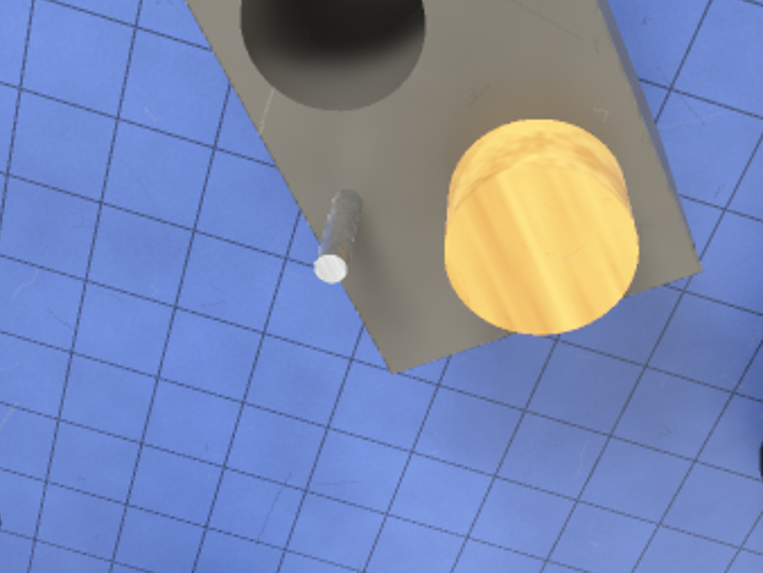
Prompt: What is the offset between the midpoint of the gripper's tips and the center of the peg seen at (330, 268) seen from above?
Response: ~36 millimetres.

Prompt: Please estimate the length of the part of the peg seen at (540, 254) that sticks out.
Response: ~18 millimetres.

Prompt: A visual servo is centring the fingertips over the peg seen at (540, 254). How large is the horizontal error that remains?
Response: ~25 millimetres.

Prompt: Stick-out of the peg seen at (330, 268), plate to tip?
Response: ~22 millimetres.

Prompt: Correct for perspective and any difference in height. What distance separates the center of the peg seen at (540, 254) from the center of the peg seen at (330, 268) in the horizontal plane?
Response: ~31 millimetres.

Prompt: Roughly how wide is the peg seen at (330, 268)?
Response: ~5 millimetres.

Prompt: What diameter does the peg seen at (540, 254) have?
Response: ~29 millimetres.

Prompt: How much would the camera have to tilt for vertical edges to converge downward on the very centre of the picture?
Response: ~32°.

